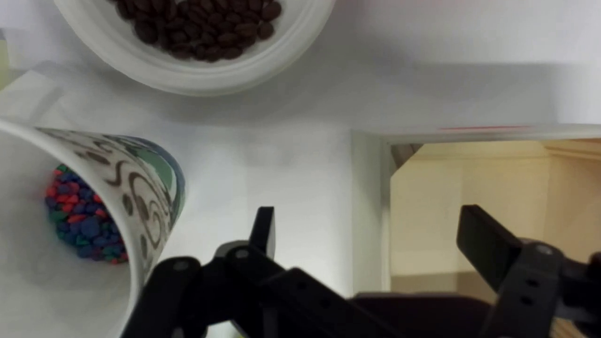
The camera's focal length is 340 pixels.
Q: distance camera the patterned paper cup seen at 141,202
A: It's 118 millimeters away.
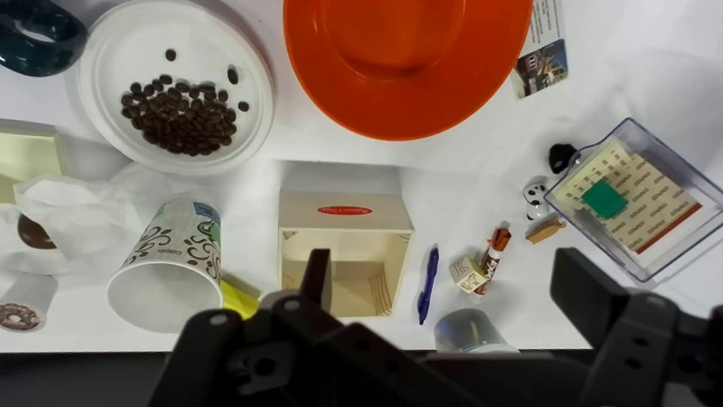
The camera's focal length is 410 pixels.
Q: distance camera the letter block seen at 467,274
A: It's 500 millimeters away.
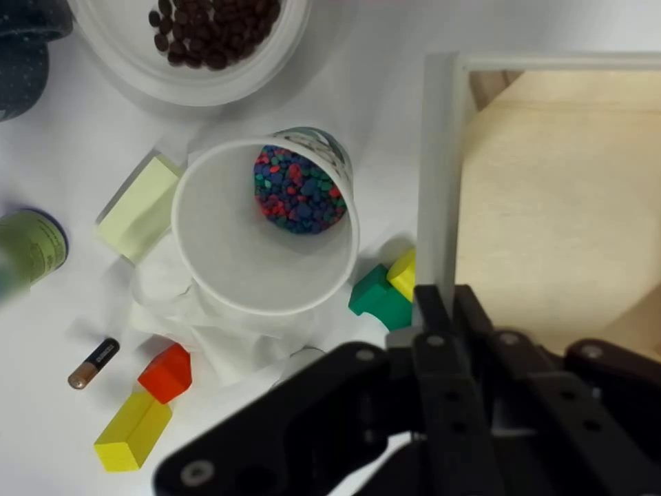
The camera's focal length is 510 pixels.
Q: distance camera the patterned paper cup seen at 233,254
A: It's 278 millimeters away.
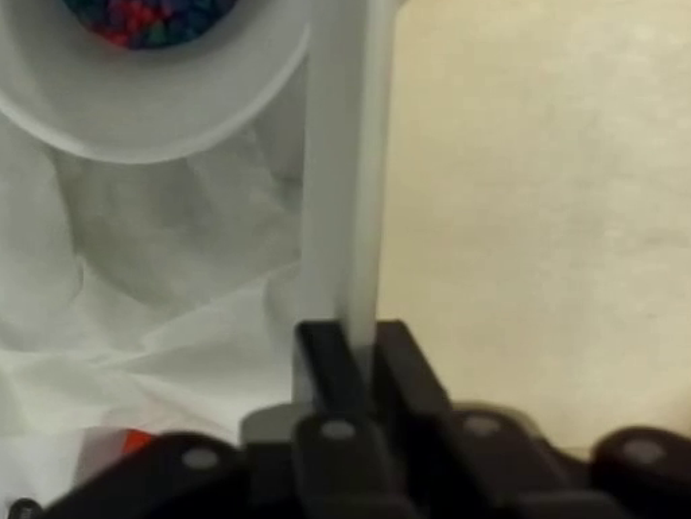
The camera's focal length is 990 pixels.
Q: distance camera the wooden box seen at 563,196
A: It's 227 millimeters away.
